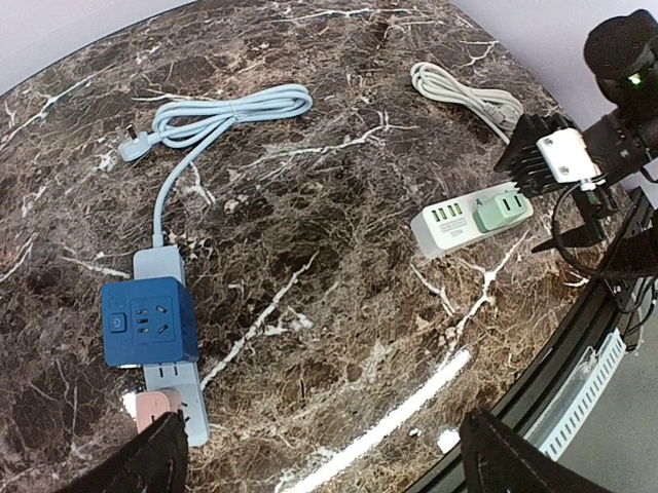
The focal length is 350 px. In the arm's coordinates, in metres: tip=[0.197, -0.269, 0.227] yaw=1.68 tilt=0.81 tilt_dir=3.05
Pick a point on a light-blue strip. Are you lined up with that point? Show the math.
Light-blue strip: pixel (171, 381)
Where the gripper would land, going straight down: (279, 397)
Error right in the image ≈ -0.091 m
Error up in the image ≈ 0.010 m
Image right, in the arm's axes = (cos(yaw), sin(yaw)) = (cos(1.68), sin(1.68)) = (-0.109, 0.994)
Image up, in the arm's axes = (-sin(yaw), cos(yaw)) = (-0.994, -0.109)
Move = error right × image right + error up × image up = -0.091 × (-0.109, 0.994) + 0.010 × (-0.994, -0.109) = (0.000, -0.092) m
New position = tip + move = (0.197, -0.269) + (0.000, -0.092) = (0.197, -0.361) m
Length of the move = √(0.000² + (-0.092)²) = 0.092 m
Lined up (within 0.02 m)? 0.092 ≥ 0.02, so no
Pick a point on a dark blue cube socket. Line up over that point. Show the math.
Dark blue cube socket: pixel (150, 320)
Where the gripper would land, going straight down: (279, 397)
Error right in the image ≈ -0.094 m
Error up in the image ≈ 0.051 m
Image right, in the arm's axes = (cos(yaw), sin(yaw)) = (cos(1.68), sin(1.68)) = (-0.109, 0.994)
Image up, in the arm's axes = (-sin(yaw), cos(yaw)) = (-0.994, -0.109)
Move = error right × image right + error up × image up = -0.094 × (-0.109, 0.994) + 0.051 × (-0.994, -0.109) = (-0.040, -0.099) m
New position = tip + move = (0.197, -0.269) + (-0.040, -0.099) = (0.157, -0.368) m
Length of the move = √((-0.040)² + (-0.099)²) = 0.107 m
Lined up before moving (within 0.02 m)? 0.107 ≥ 0.02, so no
